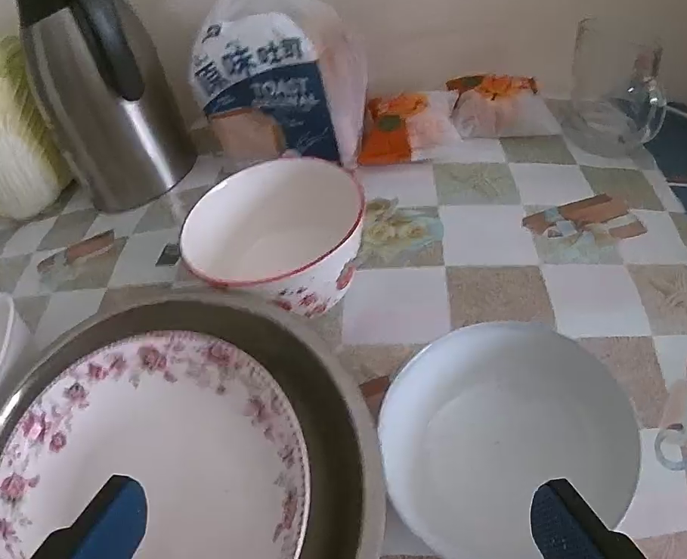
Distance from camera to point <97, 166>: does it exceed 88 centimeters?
no
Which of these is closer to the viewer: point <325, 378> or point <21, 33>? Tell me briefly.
Between point <325, 378> and point <21, 33>, the one more in the foreground is point <325, 378>.
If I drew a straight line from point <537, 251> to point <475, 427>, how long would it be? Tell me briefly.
As the crow flies, point <537, 251> to point <475, 427> is 15.3 centimeters.
